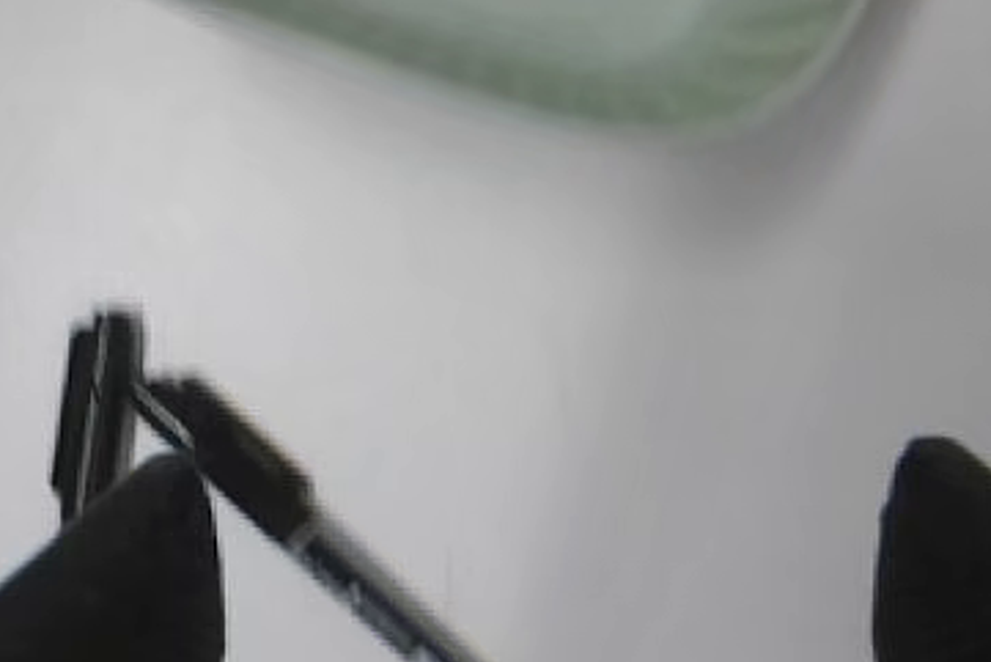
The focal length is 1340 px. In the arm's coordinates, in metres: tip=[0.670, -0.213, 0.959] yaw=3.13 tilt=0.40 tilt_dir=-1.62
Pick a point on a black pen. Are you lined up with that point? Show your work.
Black pen: pixel (199, 424)
Going straight down, the gripper lands at: (532, 360)
Offset right in the picture ~ -0.073 m
Offset up in the picture ~ -0.013 m
Picture right, in the arm's axes = (cos(yaw), sin(yaw)) = (cos(3.13), sin(3.13)) = (-1.000, 0.012)
Picture up, in the arm's axes = (-sin(yaw), cos(yaw)) = (-0.012, -1.000)
Move = offset right * picture right + offset up * picture up = -0.073 * (-1.000, 0.012) + (-0.013) * (-0.012, -1.000) = (0.073, 0.012) m
Target = tip + move = (0.670, -0.213) + (0.073, 0.012) = (0.743, -0.201) m
Length of the move = sqrt(0.073**2 + 0.012**2) = 0.074 m
Lined up (within 0.02 m)? 0.074 >= 0.02, so no
